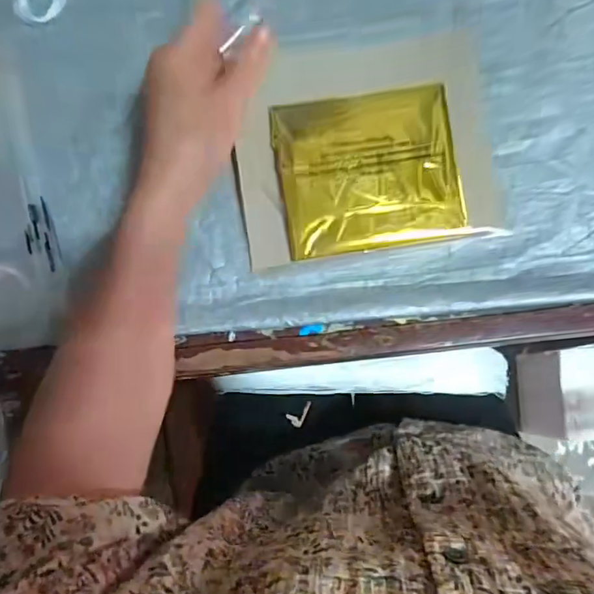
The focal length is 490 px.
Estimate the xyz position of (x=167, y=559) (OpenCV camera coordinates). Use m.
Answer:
(-0.074, 0.150, 0.254)

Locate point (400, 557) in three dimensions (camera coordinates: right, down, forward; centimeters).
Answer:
(5.4, 13.8, 24.3)

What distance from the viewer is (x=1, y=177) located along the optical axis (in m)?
0.389

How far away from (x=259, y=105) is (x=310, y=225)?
10.2 centimetres

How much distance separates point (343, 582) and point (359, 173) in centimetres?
28.5

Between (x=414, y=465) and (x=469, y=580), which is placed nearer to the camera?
(x=469, y=580)

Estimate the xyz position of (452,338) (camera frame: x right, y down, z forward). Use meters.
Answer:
(0.114, 0.034, 0.368)

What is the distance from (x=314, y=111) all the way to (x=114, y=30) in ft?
0.617

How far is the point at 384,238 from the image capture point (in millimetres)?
388

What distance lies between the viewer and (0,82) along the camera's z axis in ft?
1.336

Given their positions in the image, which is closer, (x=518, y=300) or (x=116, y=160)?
(x=518, y=300)

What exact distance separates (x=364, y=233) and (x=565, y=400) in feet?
2.391

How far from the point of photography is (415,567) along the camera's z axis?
0.767 ft

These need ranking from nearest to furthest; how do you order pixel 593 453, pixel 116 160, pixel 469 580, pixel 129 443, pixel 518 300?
pixel 469 580
pixel 129 443
pixel 518 300
pixel 116 160
pixel 593 453

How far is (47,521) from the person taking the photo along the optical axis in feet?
0.793

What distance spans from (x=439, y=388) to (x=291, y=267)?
0.245 m

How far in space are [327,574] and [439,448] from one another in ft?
0.674

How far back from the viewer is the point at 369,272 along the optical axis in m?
0.386

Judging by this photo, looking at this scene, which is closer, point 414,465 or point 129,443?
point 129,443

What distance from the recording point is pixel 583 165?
0.405 metres

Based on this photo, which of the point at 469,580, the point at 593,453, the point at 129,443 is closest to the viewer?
the point at 469,580

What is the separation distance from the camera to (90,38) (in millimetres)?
426

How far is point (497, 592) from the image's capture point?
0.217 metres
